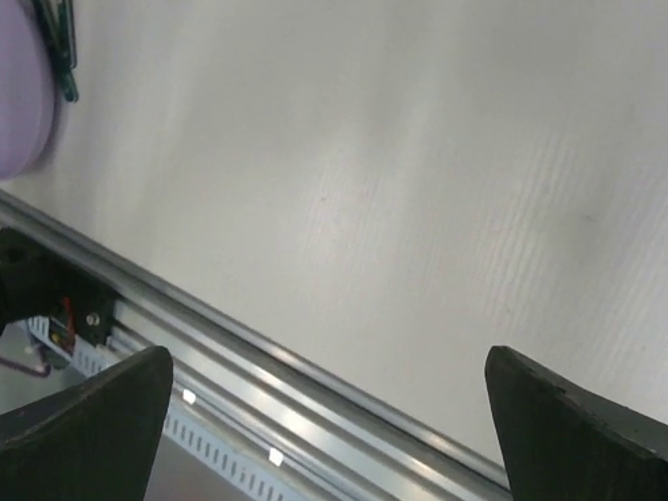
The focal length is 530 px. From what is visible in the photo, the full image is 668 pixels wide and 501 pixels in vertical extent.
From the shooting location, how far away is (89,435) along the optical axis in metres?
0.098

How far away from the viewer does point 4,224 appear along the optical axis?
0.625 metres

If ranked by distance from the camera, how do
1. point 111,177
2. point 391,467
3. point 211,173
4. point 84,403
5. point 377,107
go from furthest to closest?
point 111,177, point 211,173, point 391,467, point 377,107, point 84,403

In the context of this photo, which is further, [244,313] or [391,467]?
[244,313]

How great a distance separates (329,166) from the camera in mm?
376

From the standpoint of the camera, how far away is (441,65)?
32.4 cm

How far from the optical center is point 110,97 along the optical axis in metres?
0.491

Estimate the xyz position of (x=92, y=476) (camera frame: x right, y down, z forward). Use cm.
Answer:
(-4.6, 4.3, 9.9)

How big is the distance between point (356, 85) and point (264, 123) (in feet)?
0.268

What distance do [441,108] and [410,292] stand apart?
11.9 centimetres

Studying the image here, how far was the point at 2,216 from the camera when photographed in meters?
0.625

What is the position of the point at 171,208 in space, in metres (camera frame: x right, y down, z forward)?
(-0.143, -0.036, 0.469)

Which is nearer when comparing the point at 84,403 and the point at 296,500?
the point at 84,403

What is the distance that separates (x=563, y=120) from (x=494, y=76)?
0.047 m

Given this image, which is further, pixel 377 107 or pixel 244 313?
pixel 244 313

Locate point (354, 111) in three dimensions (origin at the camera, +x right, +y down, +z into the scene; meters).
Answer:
(0.014, -0.093, 0.359)

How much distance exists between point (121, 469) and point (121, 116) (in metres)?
0.436

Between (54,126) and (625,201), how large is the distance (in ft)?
1.705

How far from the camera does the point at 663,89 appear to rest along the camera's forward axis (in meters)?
0.266

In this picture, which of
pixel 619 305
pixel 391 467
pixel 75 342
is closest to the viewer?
pixel 619 305

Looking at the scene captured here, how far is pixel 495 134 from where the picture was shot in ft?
1.025

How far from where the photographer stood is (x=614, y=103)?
0.278 meters

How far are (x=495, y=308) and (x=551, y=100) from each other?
0.409 feet
